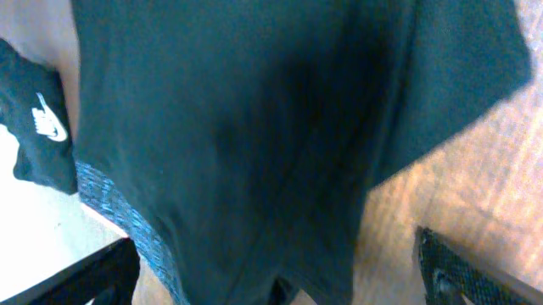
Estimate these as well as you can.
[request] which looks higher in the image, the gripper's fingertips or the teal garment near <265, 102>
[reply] The teal garment near <265, 102> is higher in the image.
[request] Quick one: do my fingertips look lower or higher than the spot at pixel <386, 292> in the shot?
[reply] The fingertips are higher in the shot.
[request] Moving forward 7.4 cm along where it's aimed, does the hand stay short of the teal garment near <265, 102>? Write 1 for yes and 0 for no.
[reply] 0
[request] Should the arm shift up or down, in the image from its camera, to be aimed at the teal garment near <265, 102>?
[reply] Nudge it up.
